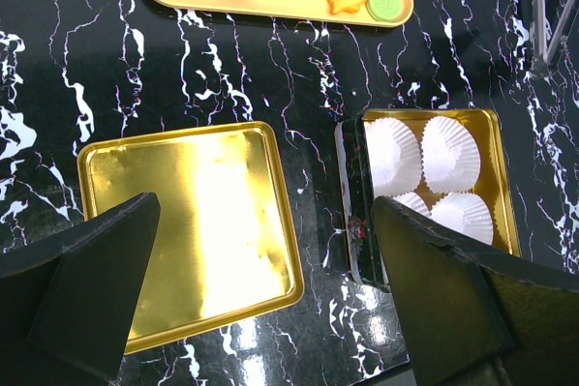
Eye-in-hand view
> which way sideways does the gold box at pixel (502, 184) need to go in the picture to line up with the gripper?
left
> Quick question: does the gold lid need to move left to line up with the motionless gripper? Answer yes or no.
no
